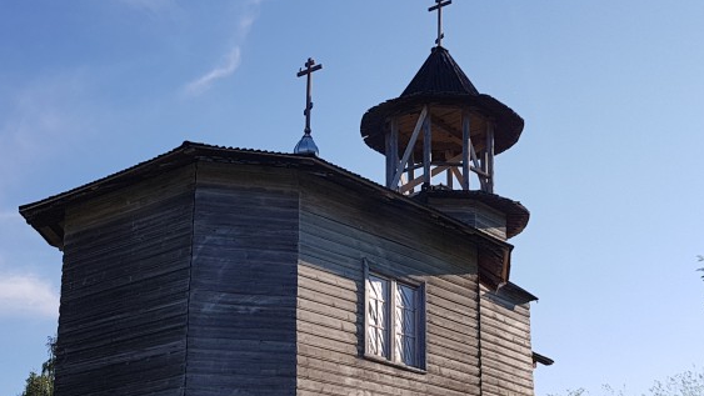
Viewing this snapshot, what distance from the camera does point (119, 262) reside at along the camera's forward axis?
15.5m

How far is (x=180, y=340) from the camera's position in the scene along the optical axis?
14.1m

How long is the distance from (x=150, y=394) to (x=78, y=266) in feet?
9.66

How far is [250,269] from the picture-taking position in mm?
14684

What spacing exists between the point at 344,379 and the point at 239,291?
7.04 ft

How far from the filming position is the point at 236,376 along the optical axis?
14.1m

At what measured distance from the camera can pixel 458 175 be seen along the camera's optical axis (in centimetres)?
2390

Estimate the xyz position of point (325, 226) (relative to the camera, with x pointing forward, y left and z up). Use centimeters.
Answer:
(1560, 42, -46)

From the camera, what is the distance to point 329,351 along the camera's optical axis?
1496cm

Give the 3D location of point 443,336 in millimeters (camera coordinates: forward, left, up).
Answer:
(17427, -1603, -2448)

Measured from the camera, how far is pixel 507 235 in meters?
24.7

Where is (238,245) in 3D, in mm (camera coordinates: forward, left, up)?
(14806, 1700, -713)

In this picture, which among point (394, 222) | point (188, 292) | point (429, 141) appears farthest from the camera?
point (429, 141)

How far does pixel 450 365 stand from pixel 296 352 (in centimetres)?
402

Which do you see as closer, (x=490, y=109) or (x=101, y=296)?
(x=101, y=296)

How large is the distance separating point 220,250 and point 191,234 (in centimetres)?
49

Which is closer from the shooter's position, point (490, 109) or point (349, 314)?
point (349, 314)

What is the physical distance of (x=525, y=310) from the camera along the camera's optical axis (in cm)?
2228

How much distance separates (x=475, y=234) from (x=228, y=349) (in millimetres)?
5892

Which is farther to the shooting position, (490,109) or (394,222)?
(490,109)

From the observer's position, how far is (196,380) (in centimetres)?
1391

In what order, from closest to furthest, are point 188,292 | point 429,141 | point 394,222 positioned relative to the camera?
point 188,292, point 394,222, point 429,141

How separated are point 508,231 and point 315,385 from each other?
11180 millimetres
